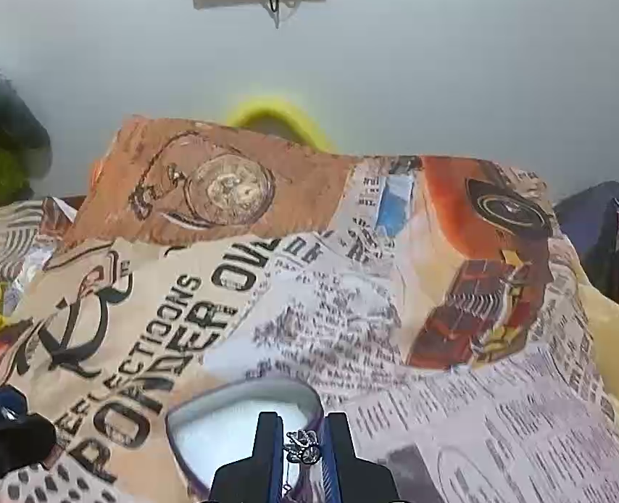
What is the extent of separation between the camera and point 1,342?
1.523 feet

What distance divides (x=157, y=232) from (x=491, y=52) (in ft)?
3.804

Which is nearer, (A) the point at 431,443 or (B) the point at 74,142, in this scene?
(A) the point at 431,443

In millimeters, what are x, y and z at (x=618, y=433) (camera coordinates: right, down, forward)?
(255, 136, 278)

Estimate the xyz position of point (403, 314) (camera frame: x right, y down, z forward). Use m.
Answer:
(0.083, 0.054, 0.387)

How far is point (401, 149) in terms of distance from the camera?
1.423m

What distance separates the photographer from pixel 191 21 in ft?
4.180

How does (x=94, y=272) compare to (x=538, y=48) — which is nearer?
(x=94, y=272)

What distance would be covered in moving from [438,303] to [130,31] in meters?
1.394

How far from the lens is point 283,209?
2.023 feet

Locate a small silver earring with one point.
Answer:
[303,445]

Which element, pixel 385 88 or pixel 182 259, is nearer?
pixel 182 259

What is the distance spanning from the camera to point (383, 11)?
120.0cm

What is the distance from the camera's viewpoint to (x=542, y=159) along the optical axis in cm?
135.1

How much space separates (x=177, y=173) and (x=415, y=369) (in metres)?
0.459

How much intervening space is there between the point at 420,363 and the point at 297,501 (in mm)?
165

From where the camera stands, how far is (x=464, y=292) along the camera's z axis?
0.454 m

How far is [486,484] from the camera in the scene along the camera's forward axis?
232 mm
